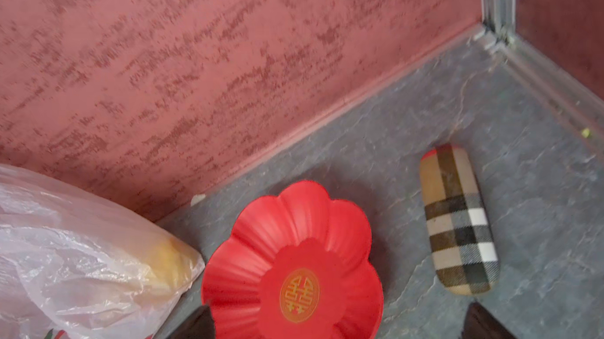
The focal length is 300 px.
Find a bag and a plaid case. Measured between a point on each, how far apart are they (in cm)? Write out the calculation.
Bag: pixel (33, 263), depth ~ 38.0 cm
Plaid case: pixel (458, 218), depth ~ 31.0 cm
Offset across the image ~ 52.4 cm
Depth offset = 38.0 - 31.0 = 7.0 cm
Distance = sqrt(offset across the image**2 + depth offset**2) = sqrt(52.4**2 + 7.0**2) = 52.9 cm
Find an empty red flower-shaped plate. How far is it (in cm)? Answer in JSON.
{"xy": [297, 246], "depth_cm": 43.1}
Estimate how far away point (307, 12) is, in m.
0.404
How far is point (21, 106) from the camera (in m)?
0.389
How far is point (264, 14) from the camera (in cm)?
38.9
